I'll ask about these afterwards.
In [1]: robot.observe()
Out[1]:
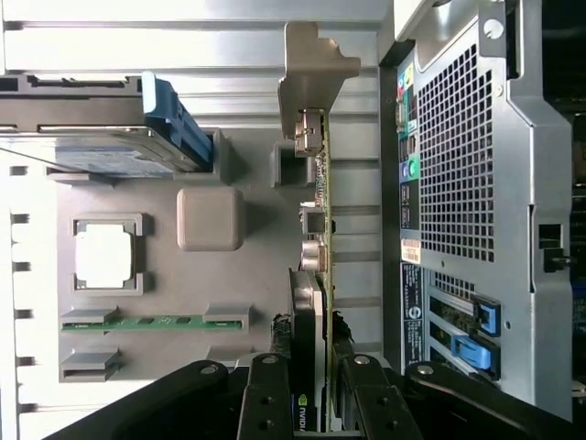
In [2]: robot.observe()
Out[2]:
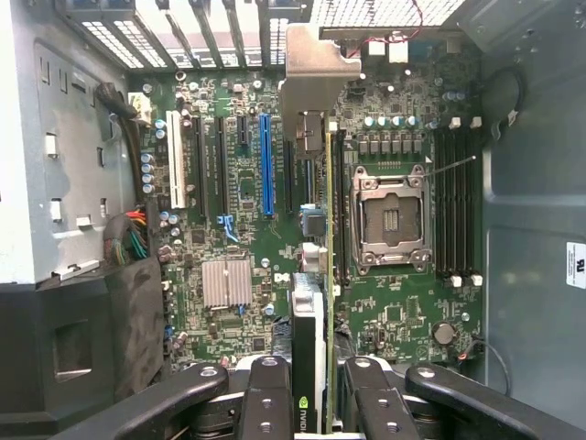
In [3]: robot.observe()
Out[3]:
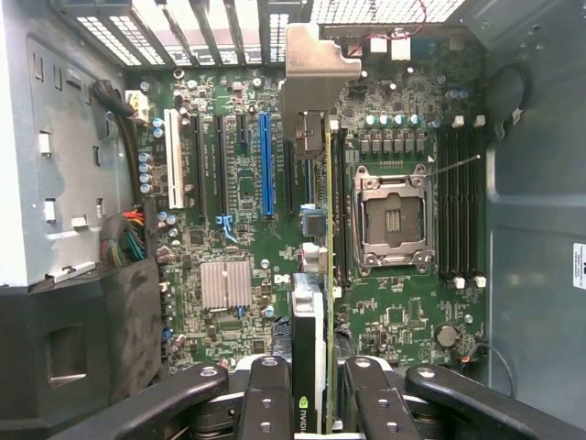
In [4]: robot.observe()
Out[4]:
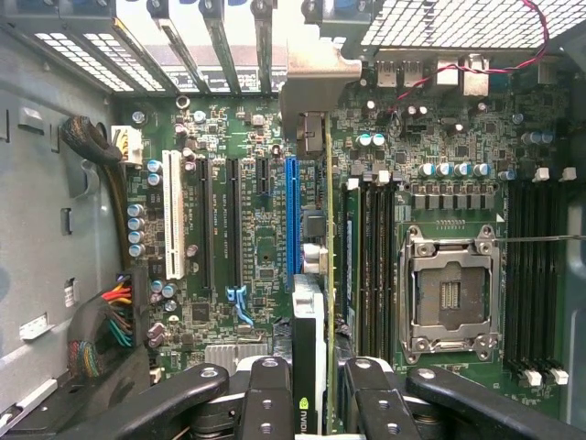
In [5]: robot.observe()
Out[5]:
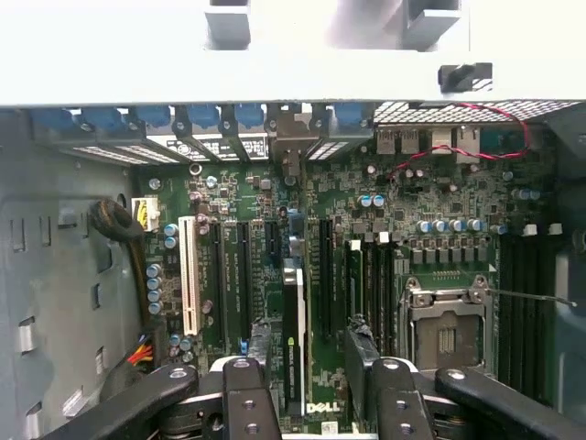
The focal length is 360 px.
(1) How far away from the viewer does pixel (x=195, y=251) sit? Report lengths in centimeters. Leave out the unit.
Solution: 26.5
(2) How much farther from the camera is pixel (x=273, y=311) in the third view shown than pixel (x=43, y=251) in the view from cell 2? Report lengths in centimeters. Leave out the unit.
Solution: 14.1
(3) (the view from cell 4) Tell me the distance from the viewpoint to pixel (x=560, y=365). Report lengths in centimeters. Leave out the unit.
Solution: 26.5
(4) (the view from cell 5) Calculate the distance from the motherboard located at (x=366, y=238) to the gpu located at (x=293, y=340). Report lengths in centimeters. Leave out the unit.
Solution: 9.2
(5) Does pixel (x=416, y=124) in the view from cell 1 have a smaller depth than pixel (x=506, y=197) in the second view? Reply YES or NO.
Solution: YES
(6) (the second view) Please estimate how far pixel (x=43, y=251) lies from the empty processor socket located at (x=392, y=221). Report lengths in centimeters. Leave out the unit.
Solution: 27.6
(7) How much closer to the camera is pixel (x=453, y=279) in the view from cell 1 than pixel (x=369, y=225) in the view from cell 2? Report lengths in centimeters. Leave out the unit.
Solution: 12.1
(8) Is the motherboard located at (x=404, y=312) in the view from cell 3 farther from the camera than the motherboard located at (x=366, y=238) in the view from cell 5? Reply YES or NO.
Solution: YES
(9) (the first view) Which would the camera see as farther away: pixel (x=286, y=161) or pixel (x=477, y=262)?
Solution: pixel (x=286, y=161)
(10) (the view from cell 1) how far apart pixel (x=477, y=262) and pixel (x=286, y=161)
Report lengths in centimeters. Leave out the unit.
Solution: 15.1
